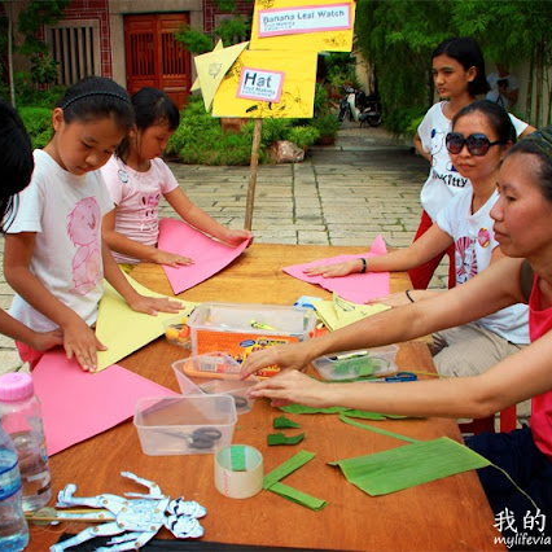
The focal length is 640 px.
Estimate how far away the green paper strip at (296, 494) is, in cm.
125.7
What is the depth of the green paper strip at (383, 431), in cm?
151.8
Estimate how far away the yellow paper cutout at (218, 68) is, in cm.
327.7
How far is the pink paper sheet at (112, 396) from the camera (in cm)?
164.6
